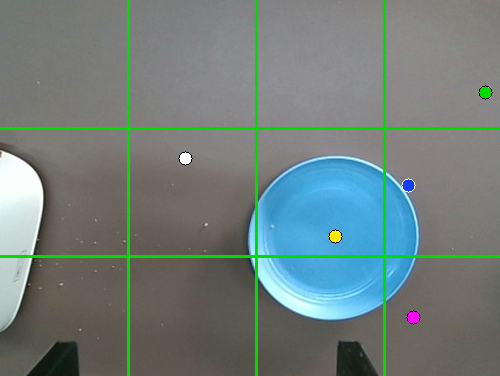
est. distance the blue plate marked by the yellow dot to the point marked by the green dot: 9.7 in
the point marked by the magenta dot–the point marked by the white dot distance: 13.8 in
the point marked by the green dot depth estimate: 20.5 in
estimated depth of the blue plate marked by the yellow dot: 21.2 in
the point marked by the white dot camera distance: 20.5 in
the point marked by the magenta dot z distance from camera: 22.2 in
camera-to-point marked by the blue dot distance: 21.1 in
